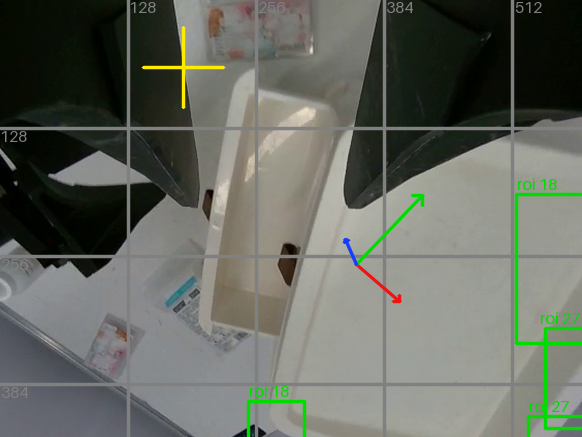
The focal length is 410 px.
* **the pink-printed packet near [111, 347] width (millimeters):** 64
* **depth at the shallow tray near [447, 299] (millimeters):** 282
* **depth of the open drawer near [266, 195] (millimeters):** 426
